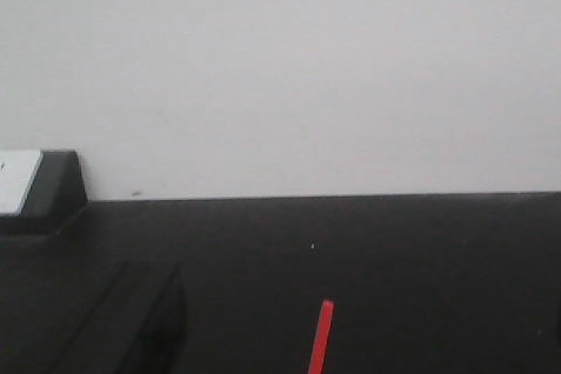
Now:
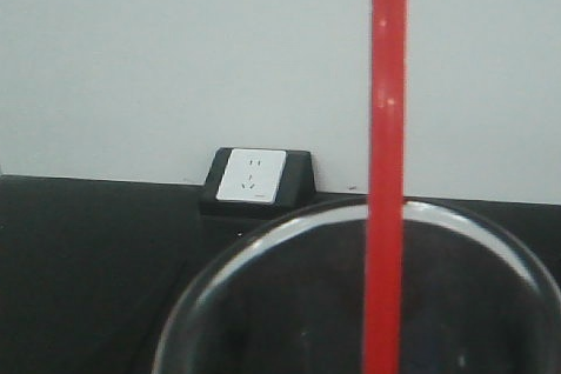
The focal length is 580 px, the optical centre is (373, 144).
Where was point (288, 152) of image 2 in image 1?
[45, 152]
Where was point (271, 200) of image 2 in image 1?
[15, 210]
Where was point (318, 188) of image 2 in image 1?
[89, 195]
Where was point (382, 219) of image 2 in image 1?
moved
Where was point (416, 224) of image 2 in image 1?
moved
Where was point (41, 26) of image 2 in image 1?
out of view
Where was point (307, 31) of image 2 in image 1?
out of view
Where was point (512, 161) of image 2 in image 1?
[322, 148]
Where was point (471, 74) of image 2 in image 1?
[268, 47]
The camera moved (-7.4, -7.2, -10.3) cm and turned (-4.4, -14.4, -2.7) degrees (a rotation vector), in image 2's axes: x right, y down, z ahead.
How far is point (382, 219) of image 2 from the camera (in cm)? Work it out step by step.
Same point in image 1: it moved, so can't triangulate
Depth by eye ≈ 8.0 cm
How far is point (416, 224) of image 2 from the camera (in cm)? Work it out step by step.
Same point in image 1: it moved, so can't triangulate
Depth by eye ≈ 11.7 cm
